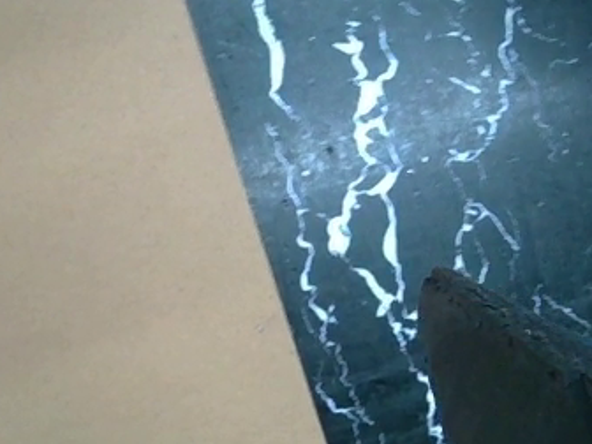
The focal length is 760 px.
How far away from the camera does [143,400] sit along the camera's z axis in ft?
1.30

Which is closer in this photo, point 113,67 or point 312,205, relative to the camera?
point 113,67

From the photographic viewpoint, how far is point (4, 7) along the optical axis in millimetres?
321

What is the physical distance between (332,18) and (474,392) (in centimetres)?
26.5

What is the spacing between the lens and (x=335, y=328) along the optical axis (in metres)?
0.41

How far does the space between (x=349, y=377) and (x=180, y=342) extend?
95mm

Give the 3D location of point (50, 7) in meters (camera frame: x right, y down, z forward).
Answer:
(-0.110, -0.096, 0.326)

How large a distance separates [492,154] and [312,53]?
109mm

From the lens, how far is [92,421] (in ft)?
1.29

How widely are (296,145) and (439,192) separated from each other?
80mm

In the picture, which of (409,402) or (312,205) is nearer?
(312,205)

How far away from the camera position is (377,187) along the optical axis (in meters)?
0.39

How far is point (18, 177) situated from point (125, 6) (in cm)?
9.4

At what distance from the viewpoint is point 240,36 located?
13.84 inches

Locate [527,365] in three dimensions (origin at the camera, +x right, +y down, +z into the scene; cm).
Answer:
(3.0, 1.9, 10.5)

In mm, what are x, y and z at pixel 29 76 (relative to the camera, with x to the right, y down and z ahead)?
(-122, -66, 333)

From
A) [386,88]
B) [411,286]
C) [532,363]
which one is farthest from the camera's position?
[411,286]

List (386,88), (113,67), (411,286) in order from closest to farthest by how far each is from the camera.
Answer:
(113,67) → (386,88) → (411,286)

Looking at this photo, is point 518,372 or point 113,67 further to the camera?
point 113,67

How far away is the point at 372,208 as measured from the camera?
1.292 ft

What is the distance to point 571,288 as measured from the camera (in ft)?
1.43

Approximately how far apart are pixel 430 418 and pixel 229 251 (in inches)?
6.12

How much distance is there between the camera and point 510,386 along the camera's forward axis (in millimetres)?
111
